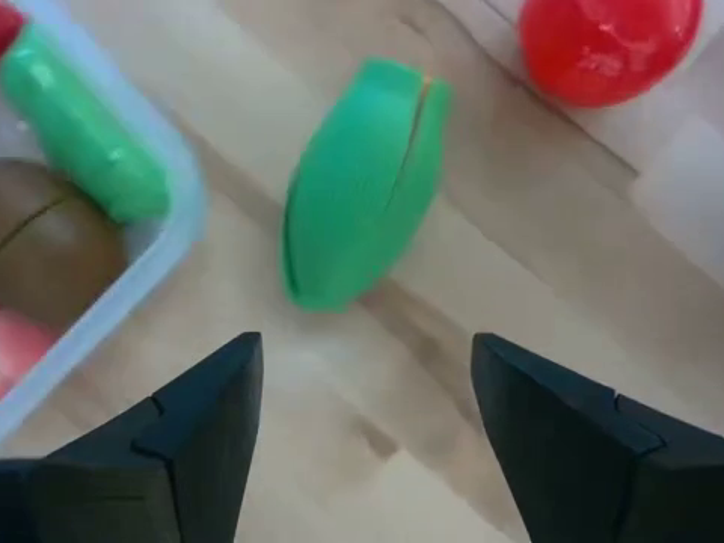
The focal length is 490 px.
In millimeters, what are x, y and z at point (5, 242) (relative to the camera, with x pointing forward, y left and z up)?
(157, 121, 10)

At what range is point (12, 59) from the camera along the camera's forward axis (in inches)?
6.75

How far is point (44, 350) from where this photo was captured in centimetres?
18.7

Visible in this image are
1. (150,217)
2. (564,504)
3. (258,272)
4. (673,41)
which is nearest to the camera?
(564,504)

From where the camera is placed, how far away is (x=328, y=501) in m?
0.209

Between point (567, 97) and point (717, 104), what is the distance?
6.5 cm

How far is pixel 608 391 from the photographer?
3.10 inches

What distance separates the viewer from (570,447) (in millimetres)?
74

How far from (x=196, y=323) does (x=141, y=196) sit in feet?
0.195

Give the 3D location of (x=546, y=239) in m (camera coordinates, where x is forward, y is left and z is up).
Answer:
(0.200, -0.074, 0.013)

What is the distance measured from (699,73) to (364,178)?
0.142m

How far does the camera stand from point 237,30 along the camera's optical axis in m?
0.199

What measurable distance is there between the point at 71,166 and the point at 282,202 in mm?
80

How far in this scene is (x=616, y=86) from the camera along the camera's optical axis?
167 mm

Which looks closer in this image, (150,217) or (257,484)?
(150,217)

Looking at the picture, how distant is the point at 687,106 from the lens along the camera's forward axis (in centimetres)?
19.5

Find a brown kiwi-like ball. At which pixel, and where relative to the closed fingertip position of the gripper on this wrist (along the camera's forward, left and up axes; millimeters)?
(32, 240), offset (48, 116, 28)

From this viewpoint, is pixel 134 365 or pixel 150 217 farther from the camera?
pixel 134 365
